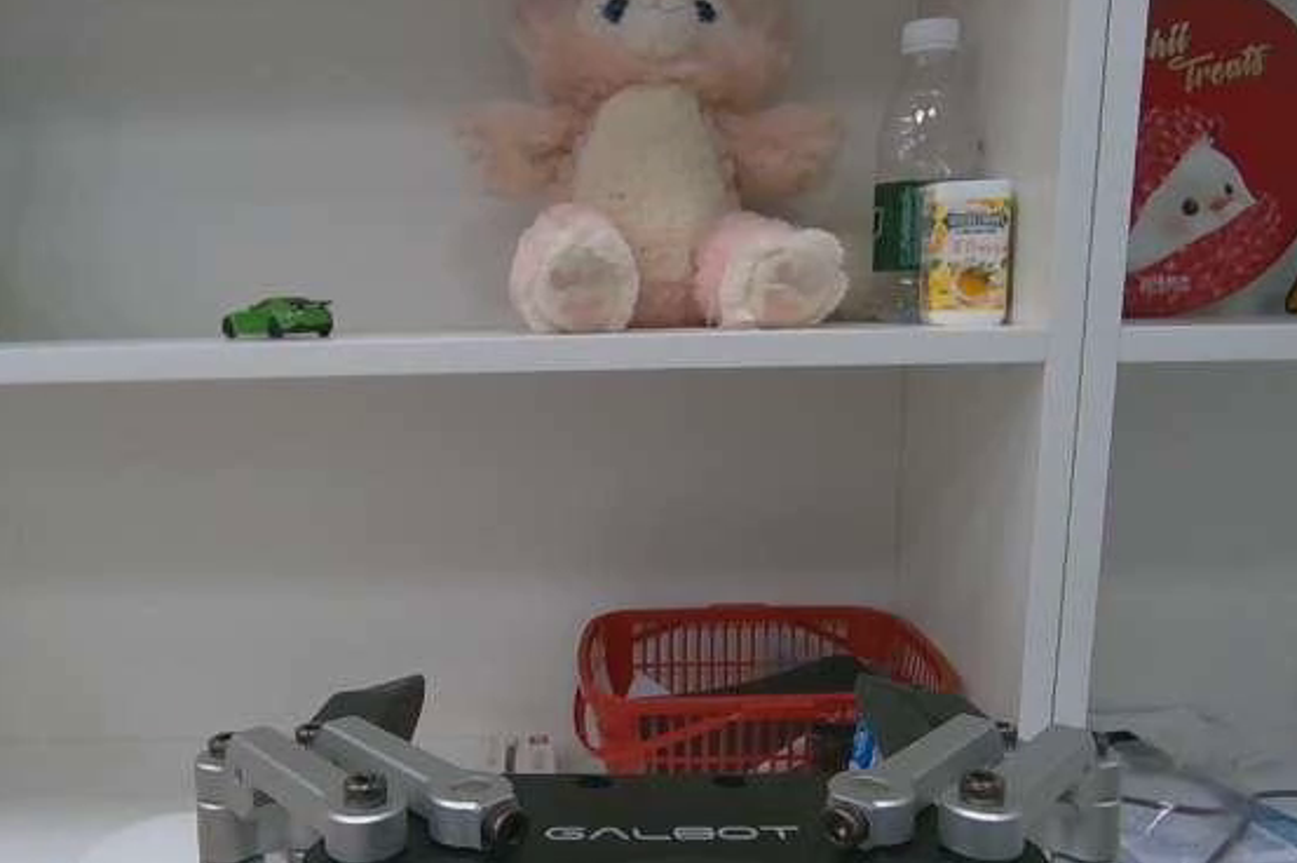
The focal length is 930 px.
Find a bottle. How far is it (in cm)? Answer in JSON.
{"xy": [927, 139], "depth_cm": 54.7}
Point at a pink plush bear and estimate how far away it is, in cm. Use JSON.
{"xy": [655, 48], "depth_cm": 57.0}
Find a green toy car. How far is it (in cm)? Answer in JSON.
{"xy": [275, 317], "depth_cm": 54.5}
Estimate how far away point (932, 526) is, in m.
0.663
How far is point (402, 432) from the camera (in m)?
0.733
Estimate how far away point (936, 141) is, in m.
0.546
